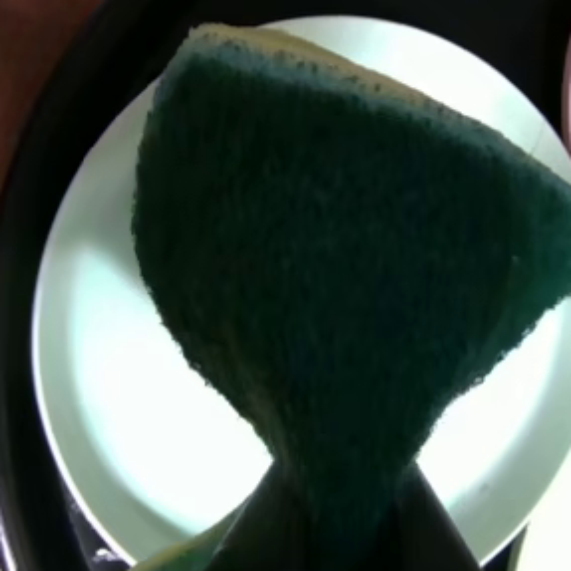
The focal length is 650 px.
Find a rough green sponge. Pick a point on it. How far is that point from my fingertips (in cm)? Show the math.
Where the fingertips would meet: at (336, 480), depth ≈ 9.5 cm
Rough green sponge: at (339, 251), depth ≈ 7.6 cm
Forward = object depth − fingertip depth = 7.6 − 9.5 = -1.9 cm
Right of the fingertips ≈ 0.0 cm
Down from the fingertips ≈ -3.4 cm
Distance = √(forward² + right² + down²) = √((-1.9)² + 0.0² + (-3.4)²) = 3.9 cm
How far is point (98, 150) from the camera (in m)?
0.179
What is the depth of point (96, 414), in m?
0.187
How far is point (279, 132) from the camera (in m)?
0.076
